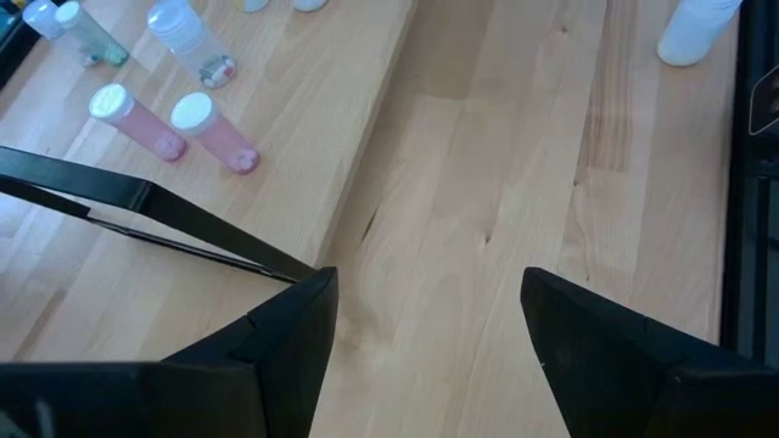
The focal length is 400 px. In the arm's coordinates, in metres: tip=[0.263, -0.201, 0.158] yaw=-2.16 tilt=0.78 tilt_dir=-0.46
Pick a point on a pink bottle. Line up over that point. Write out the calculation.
Pink bottle: at (115, 108)
Going straight down, the gripper lands at: (442, 355)
Gap right in the picture ~ -0.199 m
Gap up in the picture ~ 0.141 m
Picture right, in the arm's axes = (cos(yaw), sin(yaw)) = (cos(-2.16), sin(-2.16)) = (-0.556, -0.831)
Picture up, in the arm's axes = (-sin(yaw), cos(yaw)) = (0.831, -0.556)
Move = gap right * picture right + gap up * picture up = -0.199 * (-0.556, -0.831) + 0.141 * (0.831, -0.556) = (0.228, 0.087) m
Target = tip + move = (0.263, -0.201) + (0.228, 0.087) = (0.491, -0.114) m
Length of the move = sqrt(0.228**2 + 0.087**2) = 0.244 m
Lined up already (within 0.02 m)? 0.244 >= 0.02, so no
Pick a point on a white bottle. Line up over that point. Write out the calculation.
White bottle: at (177, 24)
Going straight down, the gripper lands at: (442, 355)
Gap right in the picture ~ -0.172 m
Gap up in the picture ~ 0.212 m
Picture right, in the arm's axes = (cos(yaw), sin(yaw)) = (cos(-2.16), sin(-2.16)) = (-0.556, -0.831)
Picture up, in the arm's axes = (-sin(yaw), cos(yaw)) = (0.831, -0.556)
Move = gap right * picture right + gap up * picture up = -0.172 * (-0.556, -0.831) + 0.212 * (0.831, -0.556) = (0.272, 0.025) m
Target = tip + move = (0.263, -0.201) + (0.272, 0.025) = (0.535, -0.176) m
Length of the move = sqrt(0.272**2 + 0.025**2) = 0.273 m
Lined up already (within 0.02 m)? 0.273 >= 0.02, so no
